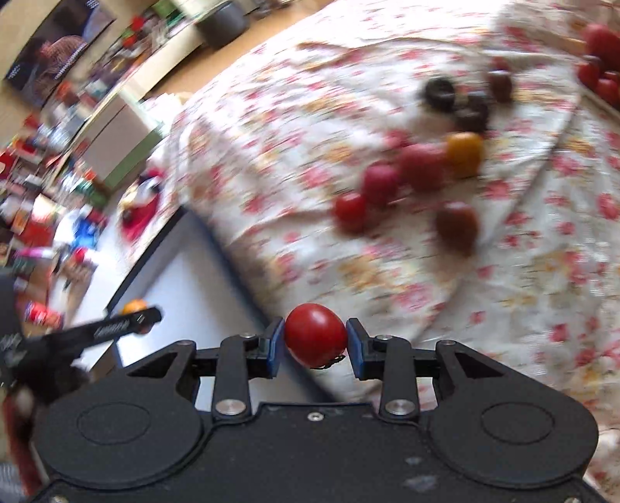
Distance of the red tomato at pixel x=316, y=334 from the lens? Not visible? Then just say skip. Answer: ~12.7 cm
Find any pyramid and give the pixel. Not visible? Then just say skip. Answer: skip
